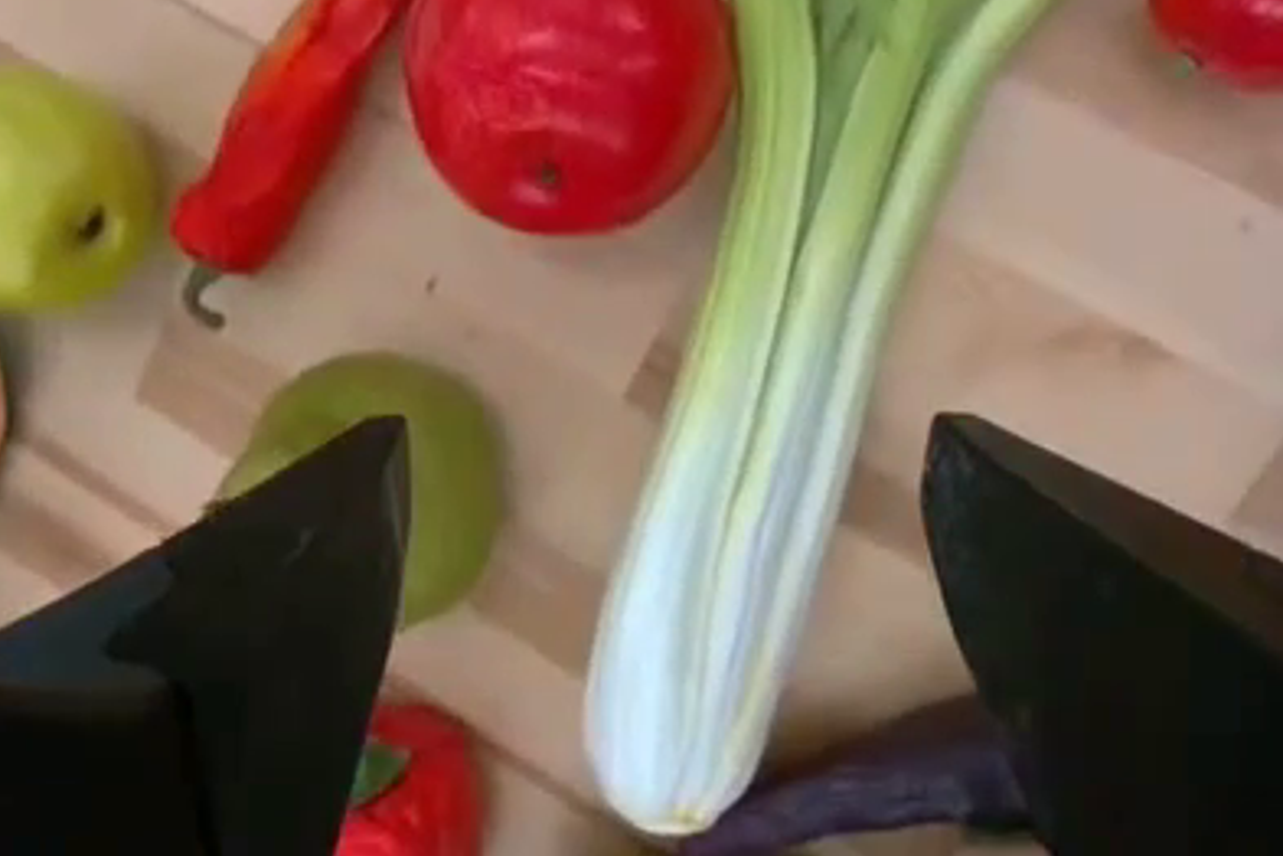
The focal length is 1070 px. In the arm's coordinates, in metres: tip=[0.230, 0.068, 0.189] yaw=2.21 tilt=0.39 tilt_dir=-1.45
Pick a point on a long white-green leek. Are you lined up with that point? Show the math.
Long white-green leek: pixel (775, 387)
Spot straight below the gripper: (839, 241)
Error right in the image ≈ -0.014 m
Error up in the image ≈ -0.037 m
Image right, in the arm's axes = (cos(yaw), sin(yaw)) = (cos(2.21), sin(2.21)) = (-0.597, 0.803)
Image up, in the arm's axes = (-sin(yaw), cos(yaw)) = (-0.803, -0.597)
Move = error right * image right + error up * image up = -0.014 * (-0.597, 0.803) + (-0.037) * (-0.803, -0.597) = (0.038, 0.011) m
New position = tip + move = (0.230, 0.068) + (0.038, 0.011) = (0.268, 0.079) m
Distance to move = sqrt(0.038^2 + 0.011^2) = 0.040 m
Lined up (within 0.02 m)? 0.040 >= 0.02, so no
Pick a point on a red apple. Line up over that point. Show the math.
Red apple: pixel (563, 63)
Spot straight below the gripper: (839, 241)
Error right in the image ≈ -0.057 m
Error up in the image ≈ 0.042 m
Image right, in the arm's axes = (cos(yaw), sin(yaw)) = (cos(2.21), sin(2.21)) = (-0.597, 0.803)
Image up, in the arm's axes = (-sin(yaw), cos(yaw)) = (-0.803, -0.597)
Move = error right * image right + error up * image up = -0.057 * (-0.597, 0.803) + 0.042 * (-0.803, -0.597) = (0.000, -0.071) m
New position = tip + move = (0.230, 0.068) + (0.000, -0.071) = (0.230, -0.003) m
Distance to move = sqrt(0.000^2 + (-0.071)^2) = 0.071 m
Lined up before the move (within 0.02 m)? 0.071 >= 0.02, so no
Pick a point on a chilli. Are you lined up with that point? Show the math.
Chilli: pixel (292, 102)
Spot straight below the gripper: (839, 241)
Error right in the image ≈ -0.153 m
Error up in the image ≈ 0.032 m
Image right, in the arm's axes = (cos(yaw), sin(yaw)) = (cos(2.21), sin(2.21)) = (-0.597, 0.803)
Image up, in the arm's axes = (-sin(yaw), cos(yaw)) = (-0.803, -0.597)
Move = error right * image right + error up * image up = -0.153 * (-0.597, 0.803) + 0.032 * (-0.803, -0.597) = (0.066, -0.142) m
New position = tip + move = (0.230, 0.068) + (0.066, -0.142) = (0.296, -0.074) m
Distance to move = sqrt(0.066^2 + (-0.142)^2) = 0.157 m
Lined up (within 0.02 m)? 0.157 >= 0.02, so no
